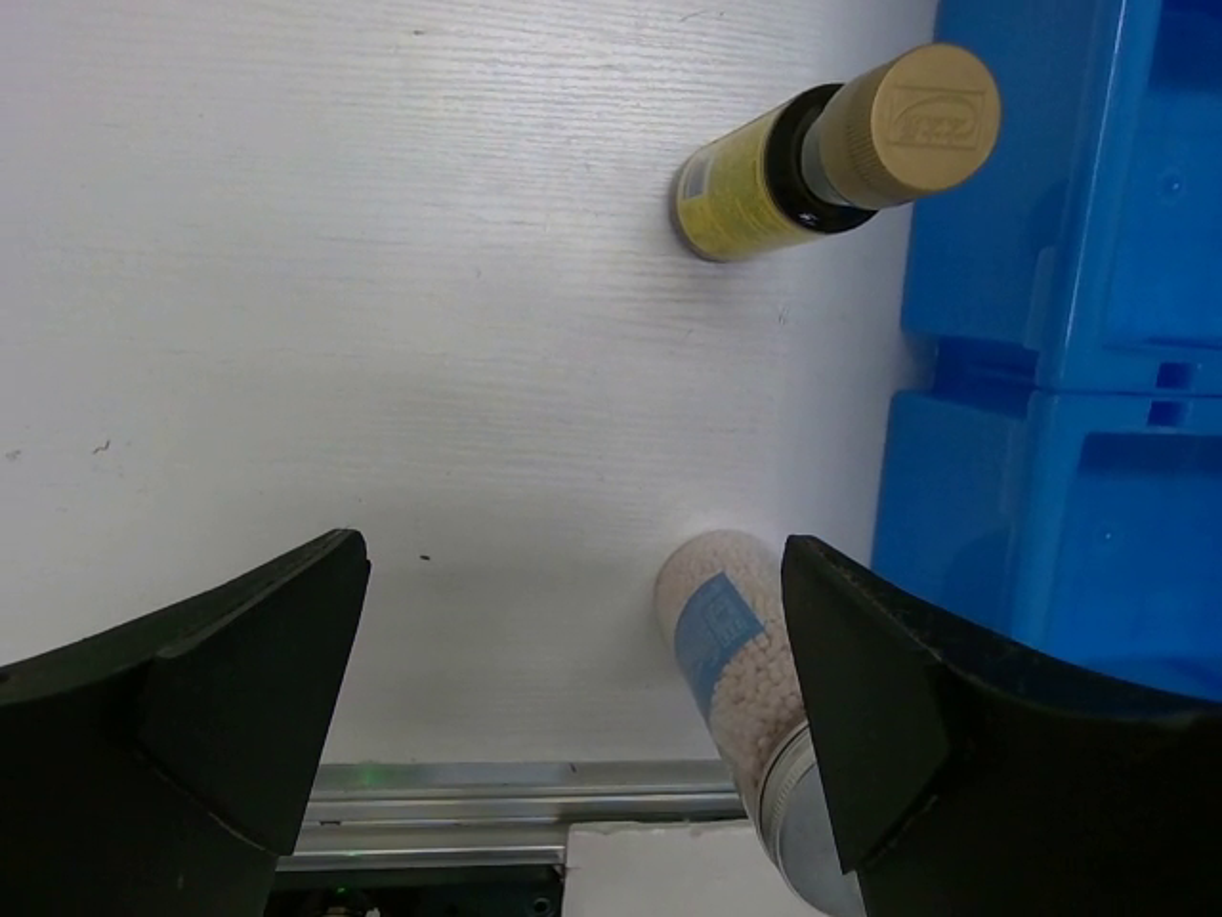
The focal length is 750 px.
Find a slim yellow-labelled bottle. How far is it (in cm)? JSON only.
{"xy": [888, 138], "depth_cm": 14.4}
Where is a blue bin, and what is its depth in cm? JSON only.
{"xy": [1066, 272], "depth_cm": 20.4}
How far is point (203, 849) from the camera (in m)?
0.091
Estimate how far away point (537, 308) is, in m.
0.293
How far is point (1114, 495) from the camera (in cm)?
34.0
